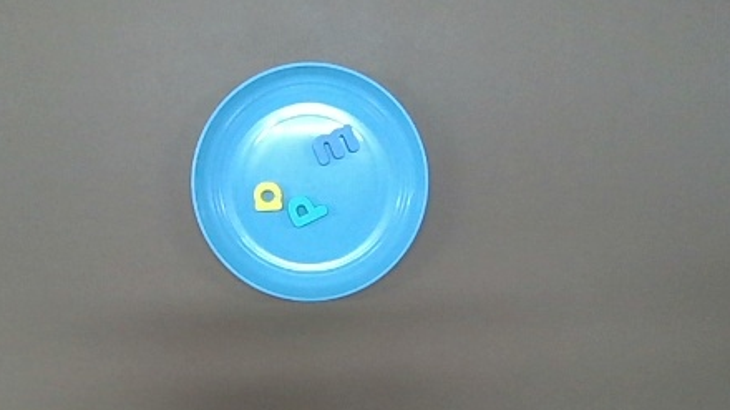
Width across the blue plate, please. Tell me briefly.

Around 19.8cm, I'd say.

